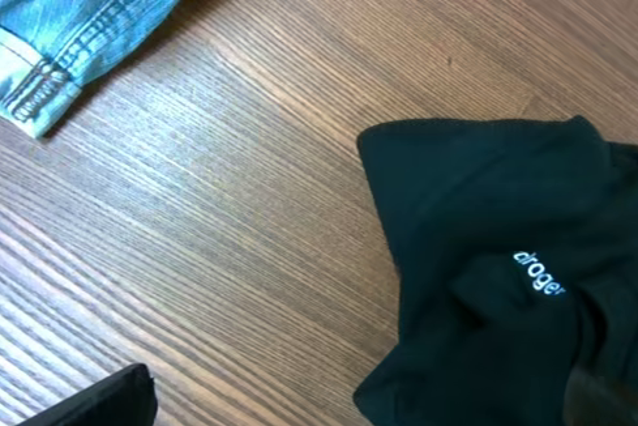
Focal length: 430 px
From the jaws, the blue garment seen at (30, 47) is off to the left as seen in the photo.
The side of the image the blue garment seen at (30, 47) must move toward to reach the black garment seen at (509, 196) is the right.
Along the image's vertical axis, the black garment seen at (509, 196) is displaced from the blue garment seen at (30, 47) in this direction: down.
